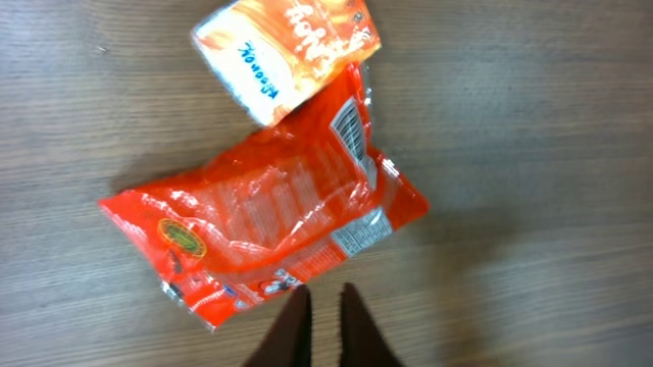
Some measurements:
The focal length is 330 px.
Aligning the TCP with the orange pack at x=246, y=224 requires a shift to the left.
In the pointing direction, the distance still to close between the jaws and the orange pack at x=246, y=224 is 70 millimetres.
